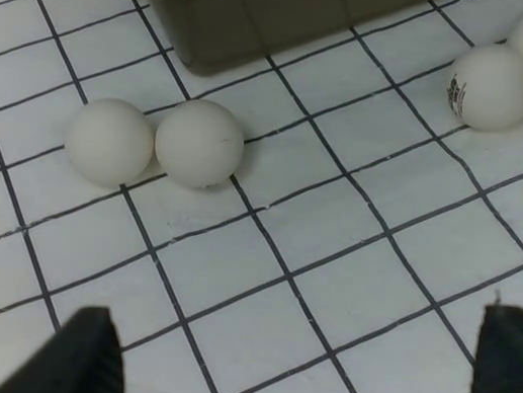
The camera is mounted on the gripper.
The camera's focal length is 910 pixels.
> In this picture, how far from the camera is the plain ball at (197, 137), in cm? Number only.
40.6
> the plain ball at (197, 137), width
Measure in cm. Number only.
4.0
